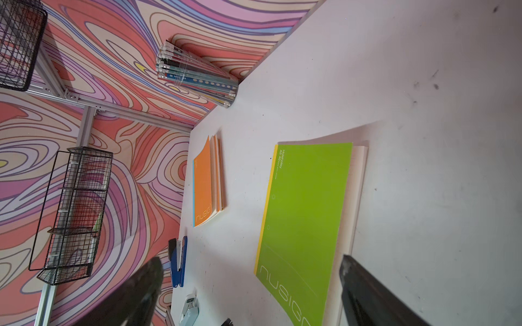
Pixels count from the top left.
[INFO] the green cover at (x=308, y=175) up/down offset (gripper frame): 0.040m down
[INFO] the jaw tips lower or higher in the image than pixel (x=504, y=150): lower
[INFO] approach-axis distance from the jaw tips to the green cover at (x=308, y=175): 0.157m
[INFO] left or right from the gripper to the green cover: right
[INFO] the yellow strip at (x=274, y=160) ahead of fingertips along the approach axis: 0.227m
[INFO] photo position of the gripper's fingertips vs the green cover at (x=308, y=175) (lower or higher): lower
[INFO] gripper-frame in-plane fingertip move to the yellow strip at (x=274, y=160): 0.034m to the right / 0.051m down
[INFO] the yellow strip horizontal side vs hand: right
